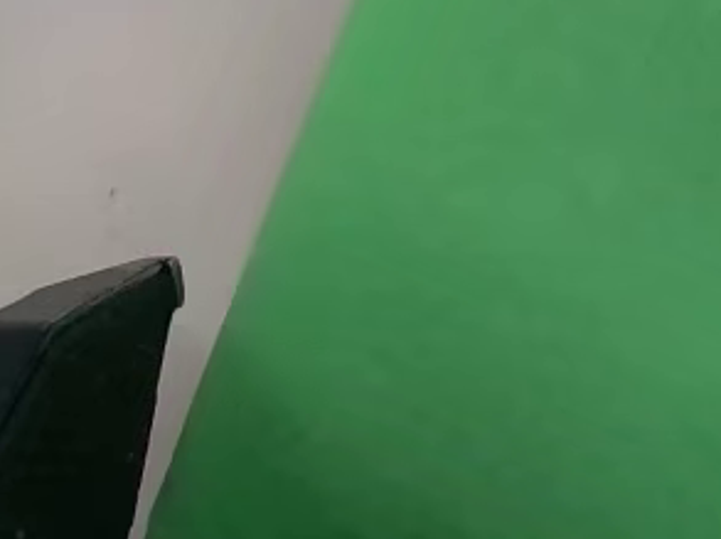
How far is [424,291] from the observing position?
0.294 ft

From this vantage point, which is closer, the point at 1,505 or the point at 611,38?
the point at 1,505

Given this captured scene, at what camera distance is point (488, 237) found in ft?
0.293

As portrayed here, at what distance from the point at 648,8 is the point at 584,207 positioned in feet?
0.070

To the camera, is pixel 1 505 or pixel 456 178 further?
pixel 456 178

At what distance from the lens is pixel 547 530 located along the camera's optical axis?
8.2 centimetres

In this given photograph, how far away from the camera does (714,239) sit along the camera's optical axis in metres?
0.085

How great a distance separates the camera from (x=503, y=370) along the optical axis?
86mm

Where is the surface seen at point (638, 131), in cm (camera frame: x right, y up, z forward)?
(2.6, 1.3, 8.8)

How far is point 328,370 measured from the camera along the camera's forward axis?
90 millimetres

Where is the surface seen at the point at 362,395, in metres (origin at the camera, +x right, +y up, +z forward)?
(0.000, -0.011, 0.088)

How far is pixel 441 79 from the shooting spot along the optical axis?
0.095 meters

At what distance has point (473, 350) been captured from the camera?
8.7cm

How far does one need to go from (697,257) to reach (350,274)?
0.104 ft

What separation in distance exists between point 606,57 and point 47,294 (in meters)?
0.055

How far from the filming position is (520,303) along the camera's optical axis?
0.087 m

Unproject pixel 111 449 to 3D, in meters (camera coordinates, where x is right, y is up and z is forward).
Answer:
(-0.020, -0.014, 0.082)
